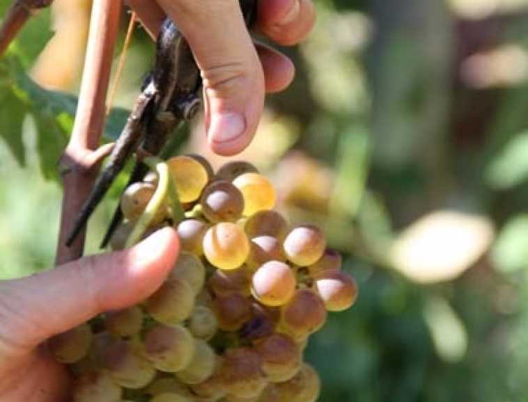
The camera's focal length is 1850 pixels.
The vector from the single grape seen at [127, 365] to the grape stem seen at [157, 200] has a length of 5 centimetres.
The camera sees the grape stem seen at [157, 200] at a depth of 51 centimetres.
